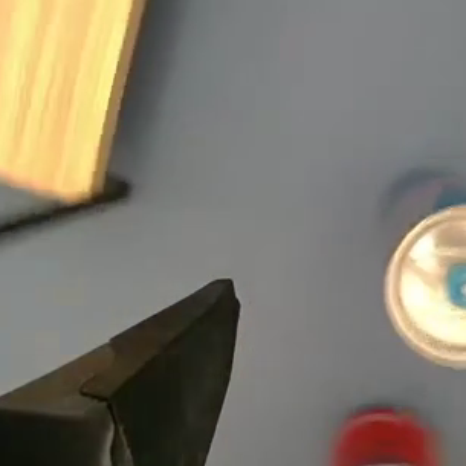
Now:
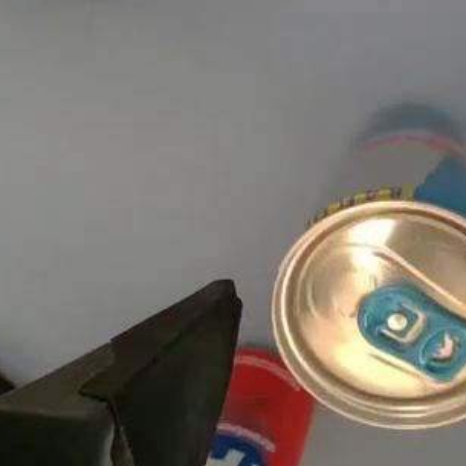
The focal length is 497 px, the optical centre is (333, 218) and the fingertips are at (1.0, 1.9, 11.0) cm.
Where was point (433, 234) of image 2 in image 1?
[459, 229]
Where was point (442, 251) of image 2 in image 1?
out of view
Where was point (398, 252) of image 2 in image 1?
[446, 247]
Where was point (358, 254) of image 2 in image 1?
[423, 263]
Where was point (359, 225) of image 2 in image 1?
[414, 247]
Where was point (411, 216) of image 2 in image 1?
[440, 225]
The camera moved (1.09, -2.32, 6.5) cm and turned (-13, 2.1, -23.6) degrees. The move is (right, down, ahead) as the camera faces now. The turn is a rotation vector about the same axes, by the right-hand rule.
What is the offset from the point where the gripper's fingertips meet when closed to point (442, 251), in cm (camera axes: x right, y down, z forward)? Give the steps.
Match in image 1: out of view, so can't triangulate
Depth by eye ≈ 9.9 cm
Right of the camera = (x − centre x) × depth / focal length = (442 − 333) × 9.9 / 497 = 2.2 cm
Down from the camera = (y − centre y) × depth / focal length = (251 − 218) × 9.9 / 497 = 0.7 cm
Offset = (right, down, depth) − fingertips = (2.2, 0.7, 9.9) − (1.0, 1.9, 11.0) = (1.2, -1.2, -1.1) cm
Between the fingers? maybe
